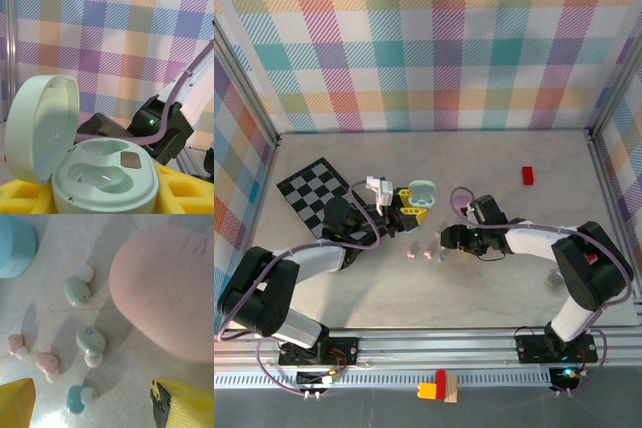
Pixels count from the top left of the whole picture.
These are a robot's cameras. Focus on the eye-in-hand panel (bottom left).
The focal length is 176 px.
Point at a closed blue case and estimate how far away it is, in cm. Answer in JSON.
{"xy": [9, 245], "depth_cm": 13.3}
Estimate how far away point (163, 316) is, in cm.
6.7
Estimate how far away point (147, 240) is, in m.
0.067
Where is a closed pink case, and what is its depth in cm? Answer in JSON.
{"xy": [176, 289], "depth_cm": 6.3}
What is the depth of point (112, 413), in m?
0.122
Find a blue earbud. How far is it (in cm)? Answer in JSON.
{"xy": [76, 399], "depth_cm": 12.7}
